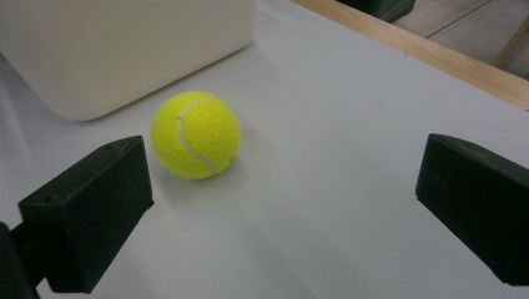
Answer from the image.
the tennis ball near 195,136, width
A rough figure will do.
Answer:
6cm
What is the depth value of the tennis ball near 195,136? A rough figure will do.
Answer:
18cm
